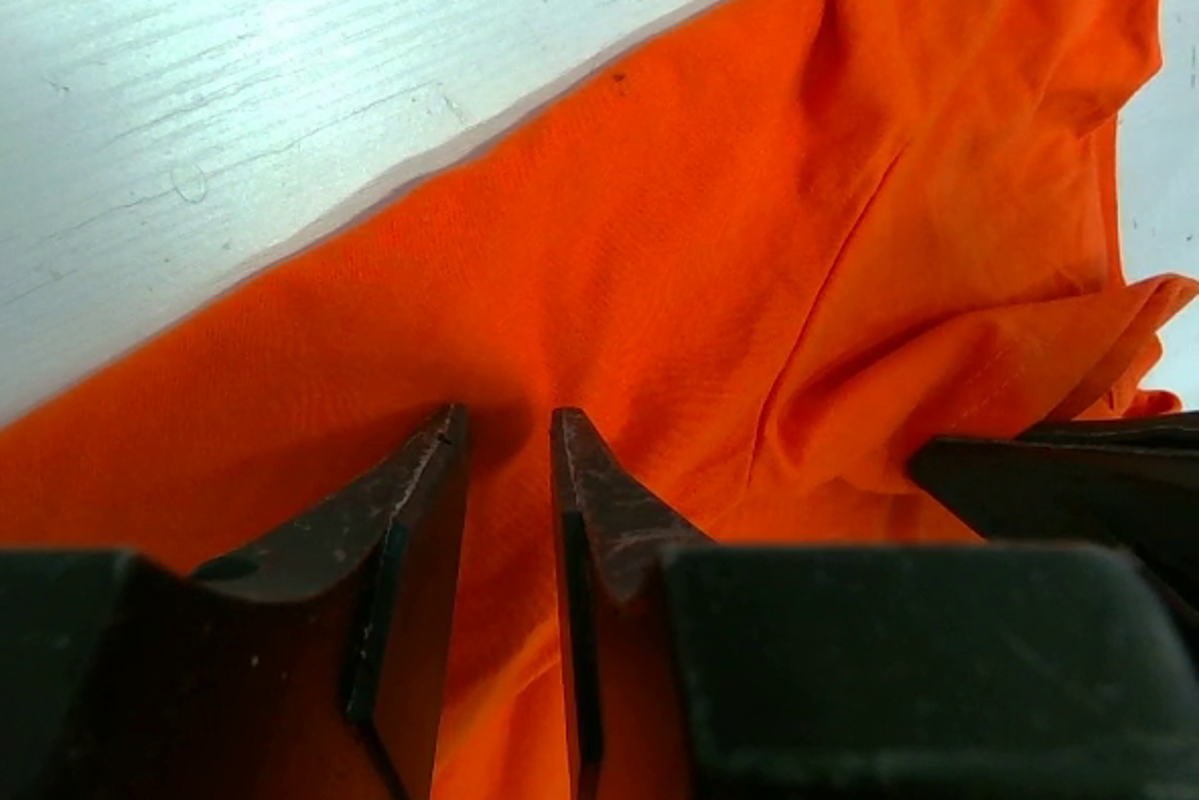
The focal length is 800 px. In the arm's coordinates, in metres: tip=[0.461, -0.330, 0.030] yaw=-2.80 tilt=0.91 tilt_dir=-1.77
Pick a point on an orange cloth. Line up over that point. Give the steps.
Orange cloth: pixel (808, 240)
Going straight down, the gripper lands at: (497, 420)
Gap right in the image: about 0.081 m
Gap up in the image: about 0.033 m
Image right, in the arm's axes = (cos(yaw), sin(yaw)) = (cos(-2.80), sin(-2.80)) = (-0.942, -0.335)
Image up, in the arm's axes = (-sin(yaw), cos(yaw)) = (0.335, -0.942)
Move = gap right * image right + gap up * image up = 0.081 * (-0.942, -0.335) + 0.033 * (0.335, -0.942) = (-0.065, -0.058) m
Goal = tip + move = (0.461, -0.330) + (-0.065, -0.058) = (0.396, -0.388) m
Distance to move = sqrt((-0.065)^2 + (-0.058)^2) = 0.087 m
Lined up already (within 0.02 m)? 0.087 >= 0.02, so no
